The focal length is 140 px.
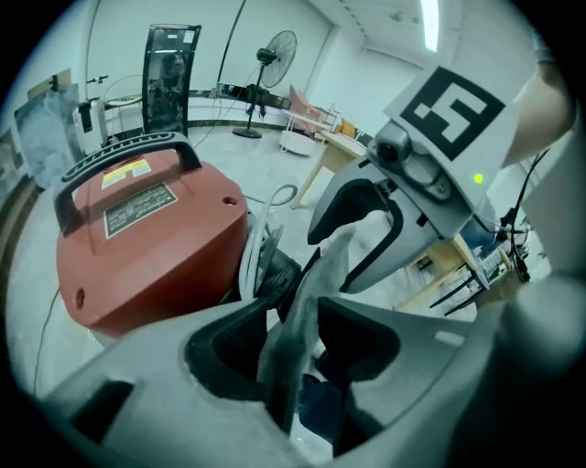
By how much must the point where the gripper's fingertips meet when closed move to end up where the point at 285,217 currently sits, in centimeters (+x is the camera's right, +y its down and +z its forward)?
(-4.8, -12.5, 68.1)

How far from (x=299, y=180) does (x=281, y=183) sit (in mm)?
210

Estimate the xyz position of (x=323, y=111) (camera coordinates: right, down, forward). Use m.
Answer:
(0.698, -2.607, 2.464)

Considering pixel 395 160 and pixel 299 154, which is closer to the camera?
pixel 395 160

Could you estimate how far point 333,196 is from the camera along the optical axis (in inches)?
5.48

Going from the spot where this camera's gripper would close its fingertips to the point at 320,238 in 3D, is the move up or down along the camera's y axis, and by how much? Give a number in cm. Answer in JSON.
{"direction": "up", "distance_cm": 4.3}

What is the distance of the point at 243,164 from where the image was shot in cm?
103.4

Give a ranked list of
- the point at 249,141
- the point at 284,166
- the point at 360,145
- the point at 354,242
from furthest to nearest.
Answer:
the point at 360,145 > the point at 249,141 > the point at 284,166 > the point at 354,242

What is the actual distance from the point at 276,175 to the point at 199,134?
1198 mm

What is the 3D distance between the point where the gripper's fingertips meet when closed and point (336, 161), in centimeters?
60.8

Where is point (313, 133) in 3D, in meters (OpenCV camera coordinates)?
(0.460, -2.053, 2.591)

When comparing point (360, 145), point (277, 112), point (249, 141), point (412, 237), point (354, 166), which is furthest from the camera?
point (360, 145)

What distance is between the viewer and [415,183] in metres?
0.08

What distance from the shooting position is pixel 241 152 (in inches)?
47.04

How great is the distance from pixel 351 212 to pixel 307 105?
264.5 centimetres

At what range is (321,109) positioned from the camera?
239.1 centimetres

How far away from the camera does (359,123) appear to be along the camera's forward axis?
2.63 m

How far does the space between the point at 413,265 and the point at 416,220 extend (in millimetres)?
1296

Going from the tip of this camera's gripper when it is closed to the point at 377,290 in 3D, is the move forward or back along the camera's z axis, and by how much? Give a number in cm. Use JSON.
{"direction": "forward", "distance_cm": 55.1}

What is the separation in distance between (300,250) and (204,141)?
1495 mm

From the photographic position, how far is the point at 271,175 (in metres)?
1.05

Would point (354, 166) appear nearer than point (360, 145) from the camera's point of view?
Yes

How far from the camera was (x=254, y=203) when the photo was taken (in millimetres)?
775

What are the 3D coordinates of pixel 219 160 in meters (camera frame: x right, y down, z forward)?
(-0.592, -0.562, 0.977)

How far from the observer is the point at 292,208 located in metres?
0.86

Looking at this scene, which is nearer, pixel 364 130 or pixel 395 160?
pixel 395 160

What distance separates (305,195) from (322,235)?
903 mm
